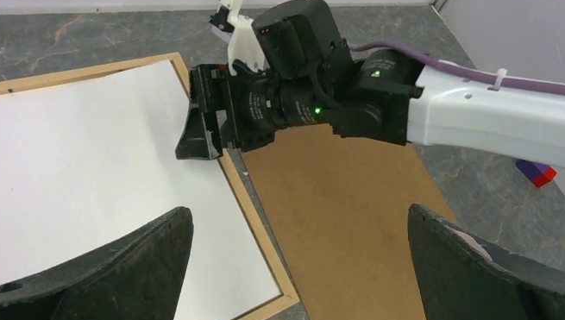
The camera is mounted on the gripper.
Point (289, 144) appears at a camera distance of 60 cm.
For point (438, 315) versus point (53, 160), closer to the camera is point (438, 315).
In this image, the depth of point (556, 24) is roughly 70 cm.
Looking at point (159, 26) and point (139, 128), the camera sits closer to point (139, 128).
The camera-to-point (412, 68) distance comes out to 32 cm.
